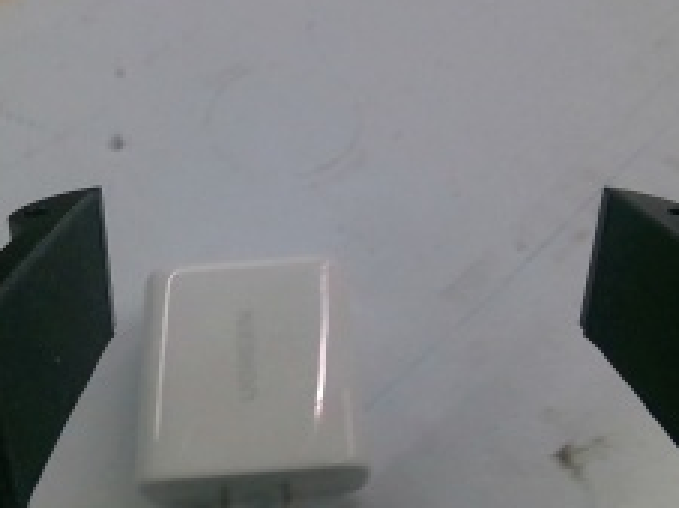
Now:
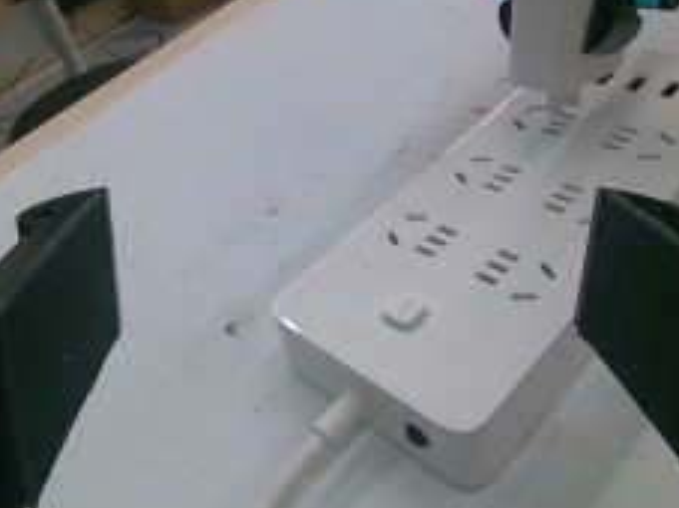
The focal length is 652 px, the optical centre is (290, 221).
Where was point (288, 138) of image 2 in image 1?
[603, 58]
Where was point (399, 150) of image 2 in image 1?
out of view
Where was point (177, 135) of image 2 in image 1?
out of view
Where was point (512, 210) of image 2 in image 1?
out of view
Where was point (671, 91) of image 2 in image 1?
out of view
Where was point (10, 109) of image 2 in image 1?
out of view
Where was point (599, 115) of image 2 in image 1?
out of view
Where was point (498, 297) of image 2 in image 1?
out of view
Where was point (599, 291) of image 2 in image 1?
on the gripper
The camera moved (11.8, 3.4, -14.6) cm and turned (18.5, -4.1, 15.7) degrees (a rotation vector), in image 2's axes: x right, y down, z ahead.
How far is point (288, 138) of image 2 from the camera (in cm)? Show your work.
In image 1: (603, 58)
Lens distortion: small
With the camera's turn undone = (603, 58) rotated by (-18.5, 4.1, -15.7) degrees = (618, 184)
Shift in x = 618 - 288 = 330 px
Pixels from centre = 618 - 290 = 328 px
Depth = (focal length * move right - pixels from centre * move ahead) / shift = (652 * 11.8 - 328 * (-14.6)) / 330 = (7693.6 - (-4788.8)) / 330 = 12482.4 / 330 = 37.8 cm
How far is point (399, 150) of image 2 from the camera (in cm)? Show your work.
In image 1: out of view, so can't triangulate
Estimated depth: about 33.7 cm
